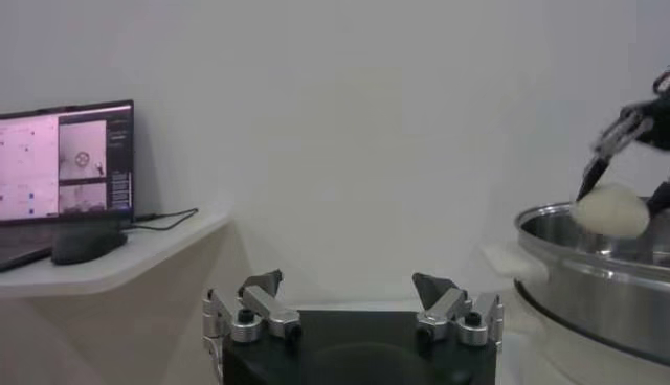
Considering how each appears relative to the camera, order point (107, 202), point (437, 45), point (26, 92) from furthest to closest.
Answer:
point (26, 92), point (107, 202), point (437, 45)

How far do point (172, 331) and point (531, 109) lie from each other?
0.894 m

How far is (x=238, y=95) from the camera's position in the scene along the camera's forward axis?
0.700m

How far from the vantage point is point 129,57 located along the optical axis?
2.367ft

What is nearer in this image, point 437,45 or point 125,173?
point 437,45

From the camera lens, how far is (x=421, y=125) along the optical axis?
66.0 centimetres

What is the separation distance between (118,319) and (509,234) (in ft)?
2.929

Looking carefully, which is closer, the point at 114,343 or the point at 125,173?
the point at 125,173

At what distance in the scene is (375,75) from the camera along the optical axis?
25.92 inches

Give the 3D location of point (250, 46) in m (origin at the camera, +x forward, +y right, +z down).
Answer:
(0.683, -0.171, -0.293)

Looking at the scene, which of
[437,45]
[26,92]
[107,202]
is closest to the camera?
[437,45]

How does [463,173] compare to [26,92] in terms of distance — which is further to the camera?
[26,92]

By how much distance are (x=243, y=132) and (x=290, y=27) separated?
0.225 meters

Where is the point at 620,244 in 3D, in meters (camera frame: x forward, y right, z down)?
(0.440, 0.367, 0.065)

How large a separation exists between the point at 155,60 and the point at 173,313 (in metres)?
0.558

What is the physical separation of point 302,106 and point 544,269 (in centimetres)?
51.0

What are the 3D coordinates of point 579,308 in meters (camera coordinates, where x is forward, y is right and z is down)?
(0.300, 0.214, 0.100)

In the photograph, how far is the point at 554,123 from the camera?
0.628 m

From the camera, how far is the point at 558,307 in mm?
322

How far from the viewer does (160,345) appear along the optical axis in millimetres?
804

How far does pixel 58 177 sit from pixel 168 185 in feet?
0.746

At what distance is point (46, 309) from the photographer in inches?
32.97

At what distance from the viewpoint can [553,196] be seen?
64.6 cm
